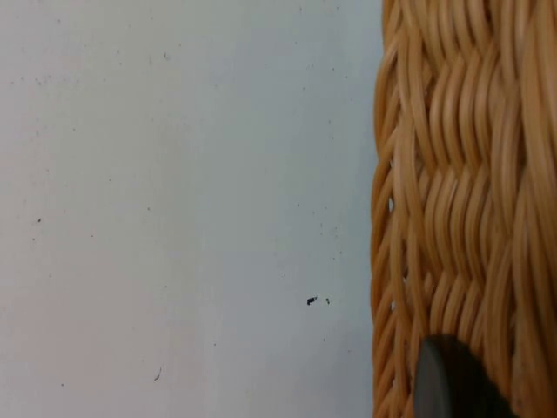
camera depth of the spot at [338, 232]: 30.8 centimeters
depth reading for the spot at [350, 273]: 31.5 centimeters
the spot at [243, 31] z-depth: 26.7 centimeters
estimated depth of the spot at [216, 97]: 25.8 centimeters
